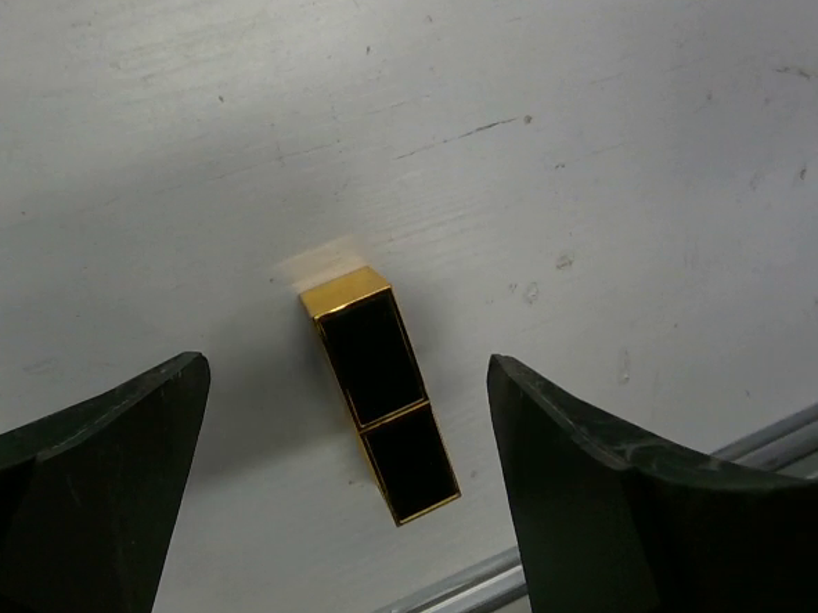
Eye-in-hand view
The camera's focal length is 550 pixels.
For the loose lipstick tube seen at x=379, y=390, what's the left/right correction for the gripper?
10 millimeters right.
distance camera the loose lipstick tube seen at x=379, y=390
151 millimeters.
